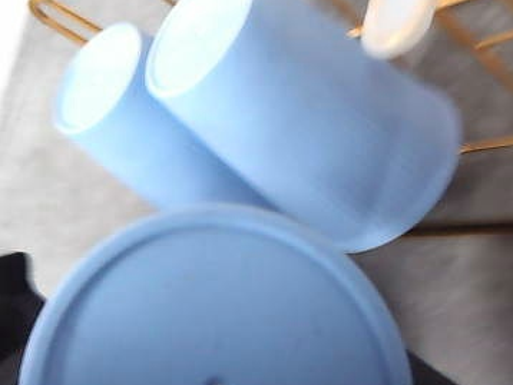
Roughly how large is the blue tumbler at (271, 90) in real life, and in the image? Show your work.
True size ~ 12.5 cm
Endpoints: (165, 19), (434, 201)
Size in the image = sqrt((434 - 165)**2 + (201 - 19)**2) = 325 px
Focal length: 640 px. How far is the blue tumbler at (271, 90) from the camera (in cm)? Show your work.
Depth = focal length * true size / size in the image = 640 * 12.5 / 325 = 24.6 cm
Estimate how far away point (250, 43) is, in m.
0.209
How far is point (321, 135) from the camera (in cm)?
22.8
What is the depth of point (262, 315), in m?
0.093
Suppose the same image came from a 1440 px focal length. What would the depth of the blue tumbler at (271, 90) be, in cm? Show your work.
Depth = focal length * true size / size in the image = 1440 * 12.5 / 325 = 55.4 cm
